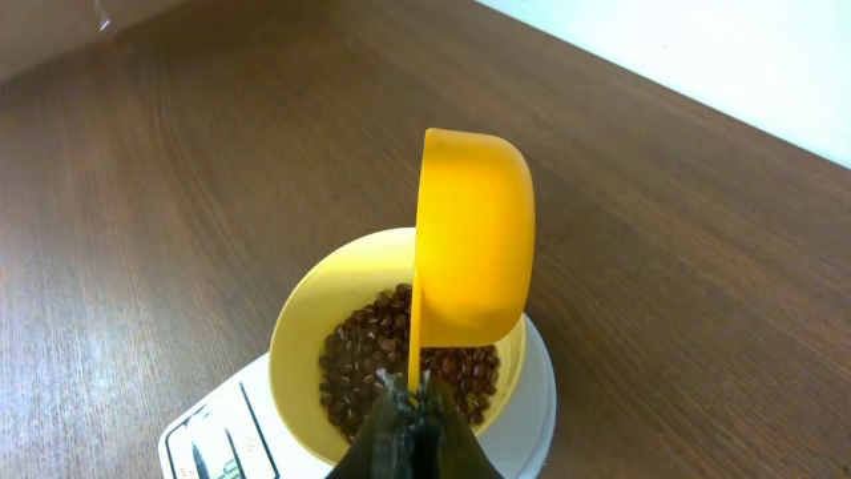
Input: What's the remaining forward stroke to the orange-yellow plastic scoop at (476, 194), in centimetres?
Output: Close to 2.7 cm.
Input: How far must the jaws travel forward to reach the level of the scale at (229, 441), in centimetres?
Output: Approx. 10.3 cm.
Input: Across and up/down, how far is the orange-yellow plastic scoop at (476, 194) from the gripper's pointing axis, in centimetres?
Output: Shift 1.3 cm to the right and 3.7 cm up.
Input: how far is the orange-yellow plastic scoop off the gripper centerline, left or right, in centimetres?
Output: 1.3 cm to the right, approximately.
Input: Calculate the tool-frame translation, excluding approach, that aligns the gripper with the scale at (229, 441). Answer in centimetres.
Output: In the gripper's own frame, pointing the fingers straight at the scale at (229, 441) calls for a shift of 11.1 cm to the left and 13.7 cm down.
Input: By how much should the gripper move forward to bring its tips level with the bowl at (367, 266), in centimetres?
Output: It's 14.1 cm.
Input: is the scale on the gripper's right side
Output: no
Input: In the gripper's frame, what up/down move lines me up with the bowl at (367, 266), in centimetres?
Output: The TCP, moving up or down in the gripper frame to center on the bowl at (367, 266), needs to go 4.3 cm down.
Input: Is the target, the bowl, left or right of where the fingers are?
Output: Easy: left.
